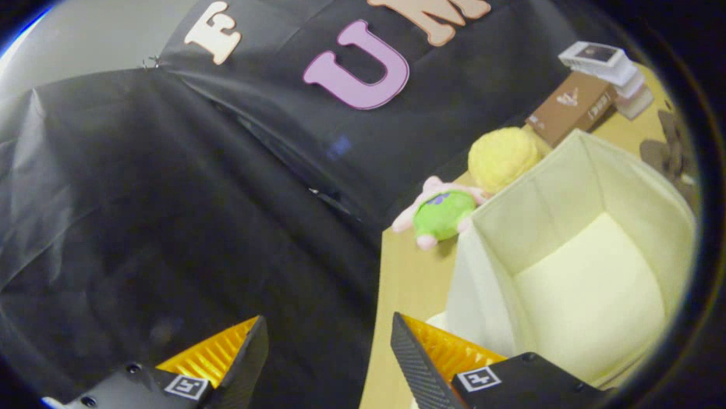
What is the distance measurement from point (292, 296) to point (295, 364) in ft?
0.678

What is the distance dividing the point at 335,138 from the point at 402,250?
490 millimetres

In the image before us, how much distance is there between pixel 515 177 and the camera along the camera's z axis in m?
0.424

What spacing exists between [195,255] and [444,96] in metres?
0.870

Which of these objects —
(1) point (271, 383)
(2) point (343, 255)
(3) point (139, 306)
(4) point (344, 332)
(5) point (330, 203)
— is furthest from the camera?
(5) point (330, 203)

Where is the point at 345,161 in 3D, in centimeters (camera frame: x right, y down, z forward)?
(-5.9, -18.0, 91.2)

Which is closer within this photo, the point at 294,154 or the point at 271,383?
the point at 271,383

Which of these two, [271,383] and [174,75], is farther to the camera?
[174,75]

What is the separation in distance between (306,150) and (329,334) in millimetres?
708

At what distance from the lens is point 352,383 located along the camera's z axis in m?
0.519

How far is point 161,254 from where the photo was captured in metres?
0.405

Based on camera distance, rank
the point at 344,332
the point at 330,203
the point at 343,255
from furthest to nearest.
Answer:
the point at 330,203 → the point at 343,255 → the point at 344,332

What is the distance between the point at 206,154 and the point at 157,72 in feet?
1.888

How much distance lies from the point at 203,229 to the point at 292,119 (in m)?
0.543

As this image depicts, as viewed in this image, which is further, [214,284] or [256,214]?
[256,214]

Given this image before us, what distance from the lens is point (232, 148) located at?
0.742 metres

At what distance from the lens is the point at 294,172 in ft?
2.964

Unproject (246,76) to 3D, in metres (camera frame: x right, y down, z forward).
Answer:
(-0.399, -0.550, 0.752)

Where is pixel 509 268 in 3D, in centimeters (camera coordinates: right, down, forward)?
(21.4, 9.8, 31.4)

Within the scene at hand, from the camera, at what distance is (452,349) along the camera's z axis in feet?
0.323

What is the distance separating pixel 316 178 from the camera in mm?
943

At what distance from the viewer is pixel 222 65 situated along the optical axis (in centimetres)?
72.4

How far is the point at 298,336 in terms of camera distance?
0.527 meters
